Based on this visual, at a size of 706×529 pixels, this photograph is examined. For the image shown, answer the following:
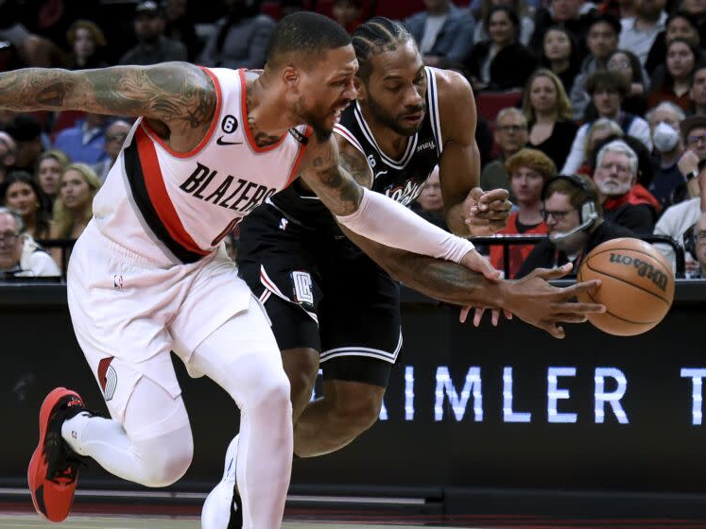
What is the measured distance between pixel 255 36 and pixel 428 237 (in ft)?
45.8

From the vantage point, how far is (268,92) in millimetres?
8171

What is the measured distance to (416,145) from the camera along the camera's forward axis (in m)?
10.5

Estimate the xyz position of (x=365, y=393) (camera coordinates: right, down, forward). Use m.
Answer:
(0.05, 0.56, 10.59)

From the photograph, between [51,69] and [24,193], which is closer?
[51,69]

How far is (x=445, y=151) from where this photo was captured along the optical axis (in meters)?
10.7

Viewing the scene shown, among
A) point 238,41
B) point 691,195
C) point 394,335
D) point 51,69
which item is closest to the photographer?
point 51,69

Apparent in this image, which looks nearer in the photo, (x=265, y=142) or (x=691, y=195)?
(x=265, y=142)

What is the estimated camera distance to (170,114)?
8.07 meters

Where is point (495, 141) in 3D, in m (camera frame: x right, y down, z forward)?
(1.11, -0.96, 18.86)

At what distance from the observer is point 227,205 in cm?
850

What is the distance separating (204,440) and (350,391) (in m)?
3.18

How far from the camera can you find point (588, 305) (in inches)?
337

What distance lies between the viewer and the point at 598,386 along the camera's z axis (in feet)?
42.2

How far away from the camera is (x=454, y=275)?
9.43m

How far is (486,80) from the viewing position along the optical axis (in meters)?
21.1

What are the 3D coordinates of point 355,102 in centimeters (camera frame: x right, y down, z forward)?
(1, -69, 1038)

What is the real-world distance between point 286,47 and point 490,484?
211 inches

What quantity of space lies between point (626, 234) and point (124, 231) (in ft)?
16.9

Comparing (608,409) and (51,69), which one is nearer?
(51,69)

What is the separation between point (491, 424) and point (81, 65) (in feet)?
40.4

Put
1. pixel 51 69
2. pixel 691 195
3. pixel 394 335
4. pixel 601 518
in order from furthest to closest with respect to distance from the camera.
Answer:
pixel 691 195, pixel 601 518, pixel 394 335, pixel 51 69

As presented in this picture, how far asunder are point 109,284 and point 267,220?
232cm
